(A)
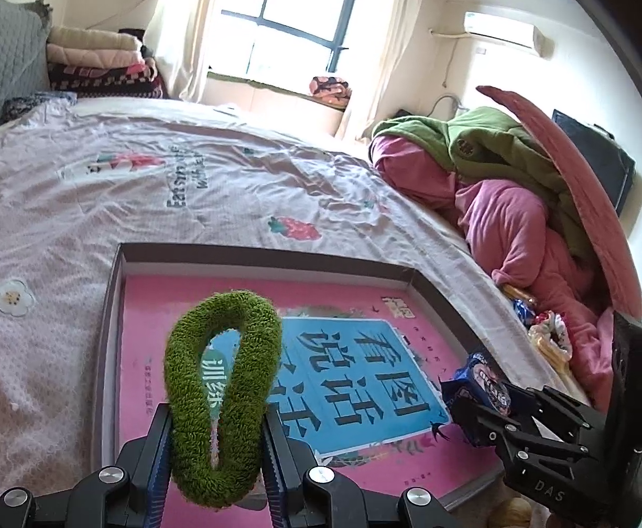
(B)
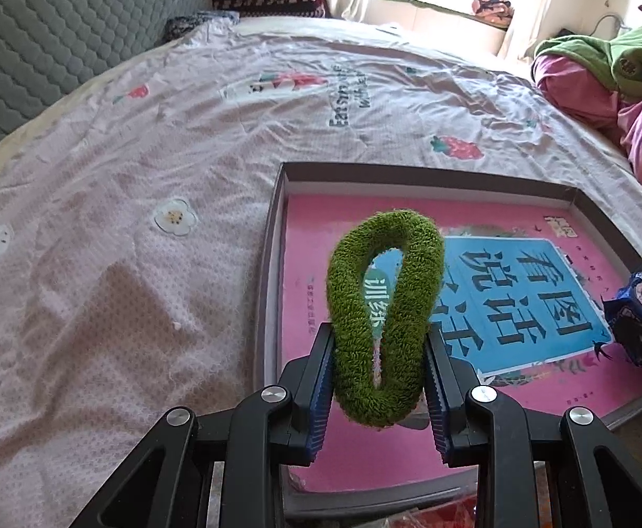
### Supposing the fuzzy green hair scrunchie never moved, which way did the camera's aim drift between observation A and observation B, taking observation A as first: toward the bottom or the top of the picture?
the bottom

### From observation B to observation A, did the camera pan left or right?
right

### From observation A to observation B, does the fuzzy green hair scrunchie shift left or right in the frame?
right

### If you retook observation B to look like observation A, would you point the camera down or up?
up

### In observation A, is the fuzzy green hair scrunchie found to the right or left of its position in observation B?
left

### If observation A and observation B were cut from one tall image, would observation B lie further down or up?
down

